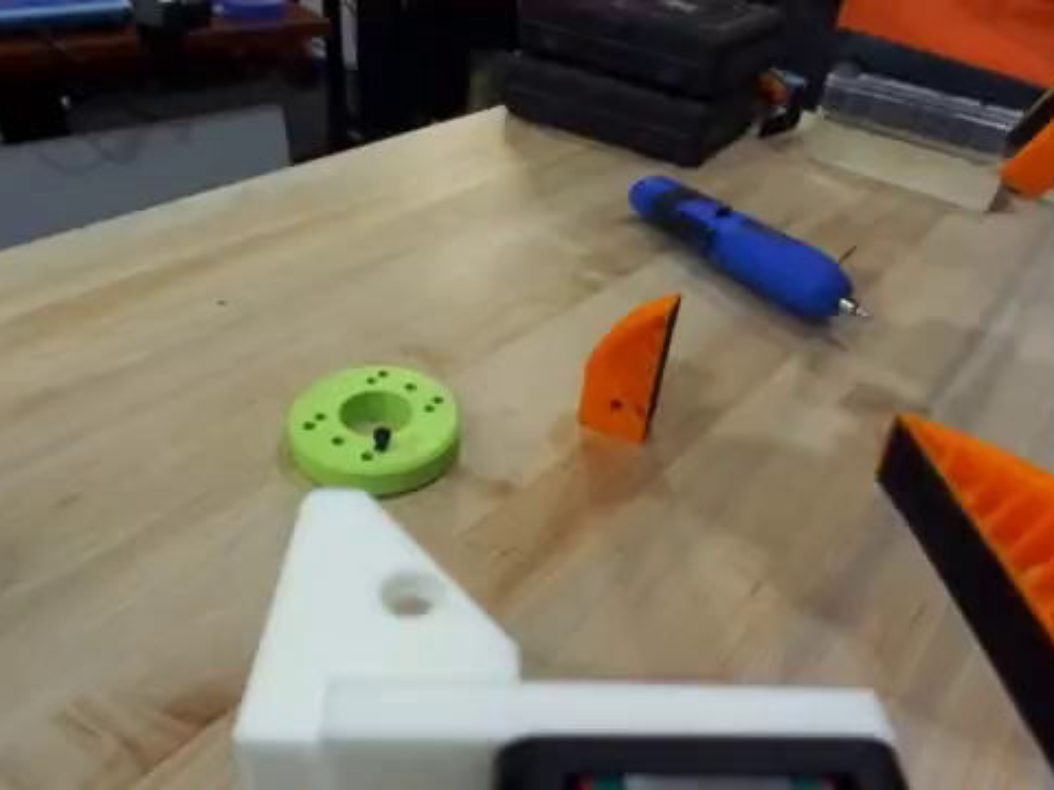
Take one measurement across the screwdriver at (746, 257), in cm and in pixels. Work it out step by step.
True size ≈ 4.2 cm
Opposite edges: (735, 279), (763, 227)
Apparent size = √((763 - 735)² + (279 - 227)²) = 59 px
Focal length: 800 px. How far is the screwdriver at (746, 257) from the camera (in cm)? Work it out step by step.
Distance = focal length × true size / apparent size = 800 × 4.2 / 59 = 56.9 cm
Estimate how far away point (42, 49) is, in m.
1.236
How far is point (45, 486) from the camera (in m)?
0.387
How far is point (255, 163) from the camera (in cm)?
158.9
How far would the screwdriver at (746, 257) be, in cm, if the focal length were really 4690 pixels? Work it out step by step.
Distance = focal length × true size / apparent size = 4690 × 4.2 / 59 = 333.9 cm
